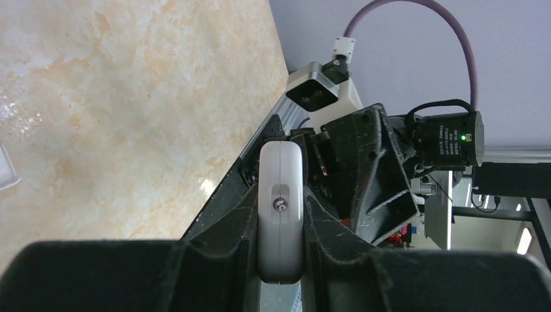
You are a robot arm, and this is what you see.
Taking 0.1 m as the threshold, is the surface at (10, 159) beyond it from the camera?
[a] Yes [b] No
a
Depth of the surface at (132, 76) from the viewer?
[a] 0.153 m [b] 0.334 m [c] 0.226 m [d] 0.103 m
b
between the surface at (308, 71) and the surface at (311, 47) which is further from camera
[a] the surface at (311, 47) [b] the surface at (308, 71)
a
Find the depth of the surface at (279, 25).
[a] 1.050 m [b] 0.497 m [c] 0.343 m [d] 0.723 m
d
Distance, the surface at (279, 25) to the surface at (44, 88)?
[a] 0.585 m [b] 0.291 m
a
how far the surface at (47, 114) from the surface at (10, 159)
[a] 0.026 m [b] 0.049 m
b
